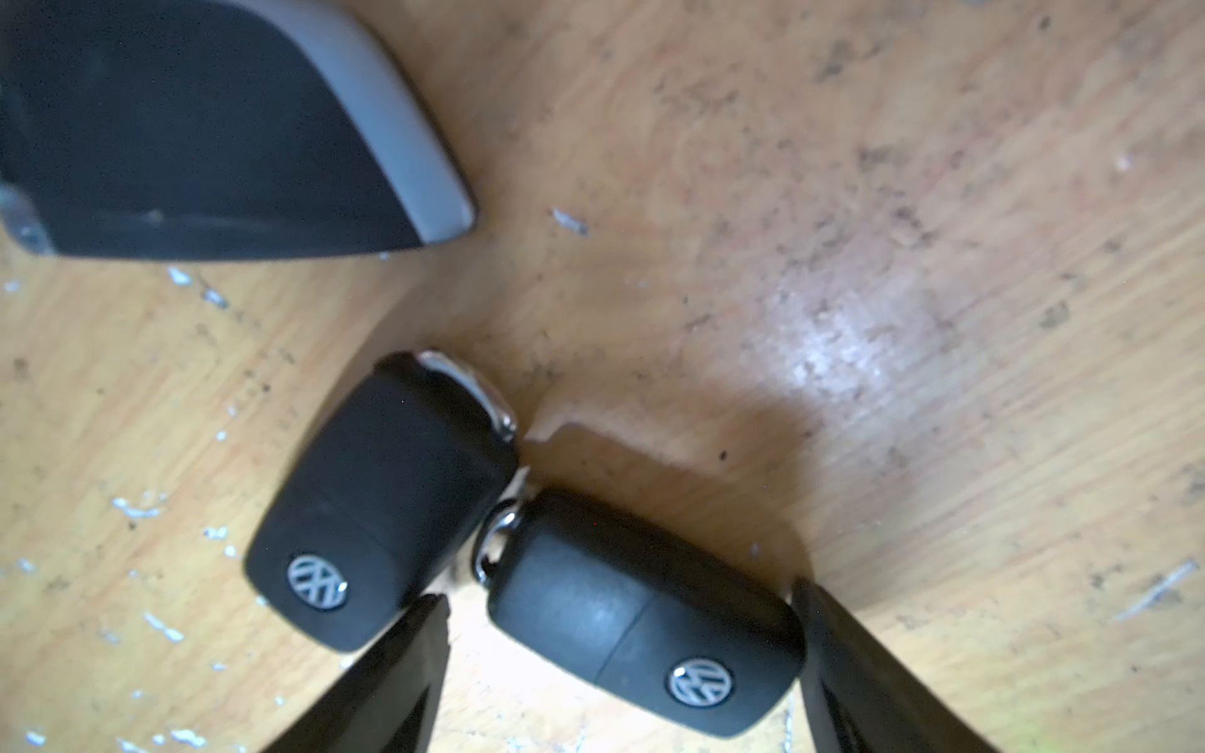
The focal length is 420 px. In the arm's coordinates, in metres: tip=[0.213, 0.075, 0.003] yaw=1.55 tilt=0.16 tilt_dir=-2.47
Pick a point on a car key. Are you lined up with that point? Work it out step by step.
Car key: pixel (642, 619)
Spot straight below the gripper: (612, 613)
Offset right in the image ≈ 0.007 m
Offset up in the image ≈ 0.013 m
Image right, in the arm's axes = (cos(yaw), sin(yaw)) = (cos(1.55), sin(1.55)) = (0.021, 1.000)
Image up, in the arm's axes = (-sin(yaw), cos(yaw)) = (-1.000, 0.021)
Move = offset right · image right + offset up · image up = 0.007 · (0.021, 1.000) + 0.013 · (-1.000, 0.021) = (-0.013, 0.007) m
Goal = tip + move = (0.213, 0.075) + (-0.013, 0.007) = (0.200, 0.082) m
Length of the move = √((-0.013)² + 0.007²) = 0.015 m
Lined up (within 0.02 m)? 0.015 < 0.02, so yes
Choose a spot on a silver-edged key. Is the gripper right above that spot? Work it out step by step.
Silver-edged key: pixel (214, 132)
Spot straight below the gripper: (612, 613)
Offset right in the image ≈ -0.054 m
Offset up in the image ≈ 0.090 m
Image right, in the arm's axes = (cos(yaw), sin(yaw)) = (cos(1.55), sin(1.55)) = (0.021, 1.000)
Image up, in the arm's axes = (-sin(yaw), cos(yaw)) = (-1.000, 0.021)
Move = offset right · image right + offset up · image up = -0.054 · (0.021, 1.000) + 0.090 · (-1.000, 0.021) = (-0.091, -0.052) m
Goal = tip + move = (0.213, 0.075) + (-0.091, -0.052) = (0.122, 0.023) m
Length of the move = √((-0.091)² + (-0.052)²) = 0.105 m
Lined up (within 0.02 m)? 0.105 ≥ 0.02, so no
